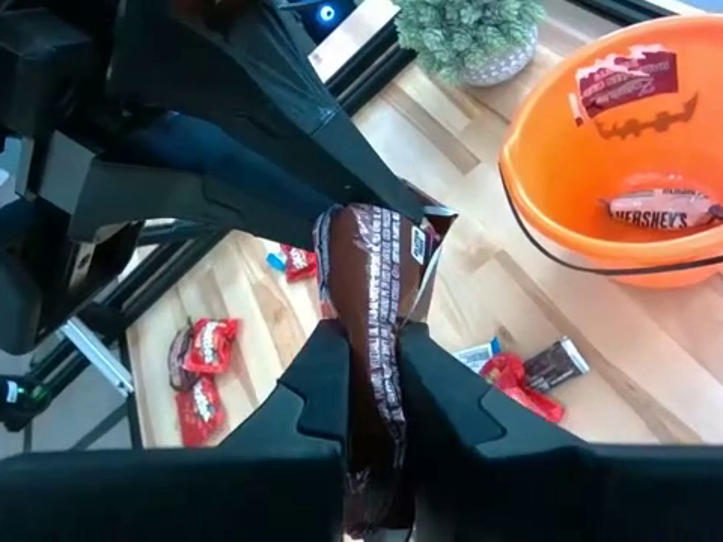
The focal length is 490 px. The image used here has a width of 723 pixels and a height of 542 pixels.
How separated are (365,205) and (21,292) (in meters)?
0.100

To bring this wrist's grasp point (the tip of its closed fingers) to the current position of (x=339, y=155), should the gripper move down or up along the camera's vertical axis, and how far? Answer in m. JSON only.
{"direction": "up", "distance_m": 0.045}

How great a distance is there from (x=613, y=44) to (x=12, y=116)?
358 millimetres

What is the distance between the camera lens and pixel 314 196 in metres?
0.125

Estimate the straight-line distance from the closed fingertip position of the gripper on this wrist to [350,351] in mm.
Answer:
20

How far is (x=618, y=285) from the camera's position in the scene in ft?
1.308

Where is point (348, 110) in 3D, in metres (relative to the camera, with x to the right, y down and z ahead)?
(-0.017, -0.213, 0.649)

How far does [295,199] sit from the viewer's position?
0.122 metres

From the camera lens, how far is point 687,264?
0.284 metres

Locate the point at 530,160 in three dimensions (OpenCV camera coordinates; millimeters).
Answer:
(119, -78, 350)

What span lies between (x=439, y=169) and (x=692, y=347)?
291 millimetres

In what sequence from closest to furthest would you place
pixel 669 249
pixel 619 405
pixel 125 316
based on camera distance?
pixel 669 249 → pixel 619 405 → pixel 125 316

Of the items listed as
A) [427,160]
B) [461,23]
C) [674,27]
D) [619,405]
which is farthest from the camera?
[427,160]

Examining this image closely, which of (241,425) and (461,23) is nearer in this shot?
(241,425)

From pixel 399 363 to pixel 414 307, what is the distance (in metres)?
0.020

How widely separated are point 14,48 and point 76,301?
9.4 cm

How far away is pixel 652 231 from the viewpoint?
39.1 cm

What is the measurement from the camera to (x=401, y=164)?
22.61 inches

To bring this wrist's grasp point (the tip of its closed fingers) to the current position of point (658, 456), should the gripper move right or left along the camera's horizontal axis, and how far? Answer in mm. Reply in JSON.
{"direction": "right", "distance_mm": 16}

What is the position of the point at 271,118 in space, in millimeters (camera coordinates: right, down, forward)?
(-20, -33, 106)

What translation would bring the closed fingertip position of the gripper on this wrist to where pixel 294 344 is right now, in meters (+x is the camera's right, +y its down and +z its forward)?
(-0.082, 0.064, 0.442)

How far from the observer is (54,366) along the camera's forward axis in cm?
79.0

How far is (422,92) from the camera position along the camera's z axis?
603mm

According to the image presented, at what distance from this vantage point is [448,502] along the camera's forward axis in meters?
0.066

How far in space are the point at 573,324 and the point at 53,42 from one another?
1.306ft

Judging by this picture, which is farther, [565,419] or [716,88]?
[565,419]

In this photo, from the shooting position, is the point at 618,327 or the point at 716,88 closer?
the point at 716,88
